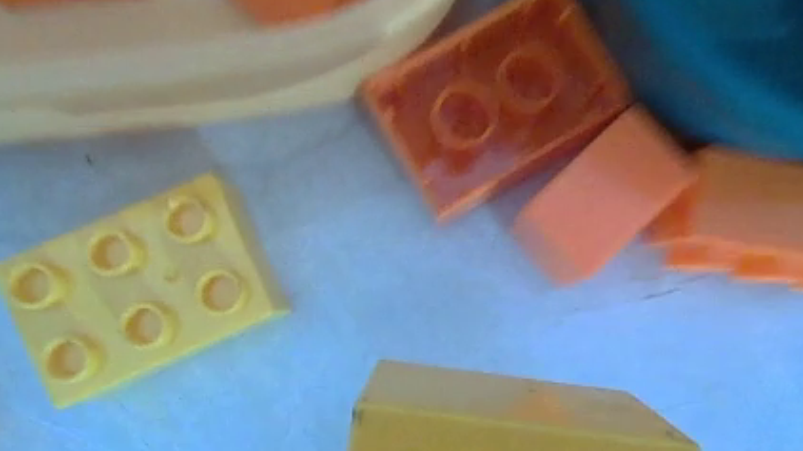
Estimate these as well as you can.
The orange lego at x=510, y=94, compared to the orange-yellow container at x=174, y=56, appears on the right side in the image.
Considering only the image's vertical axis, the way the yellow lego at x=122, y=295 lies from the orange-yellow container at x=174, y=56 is down.
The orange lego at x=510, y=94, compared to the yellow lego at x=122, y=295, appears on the right side in the image.
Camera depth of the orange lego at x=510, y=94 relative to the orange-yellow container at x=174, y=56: farther.
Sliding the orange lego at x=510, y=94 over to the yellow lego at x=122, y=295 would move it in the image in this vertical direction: down.
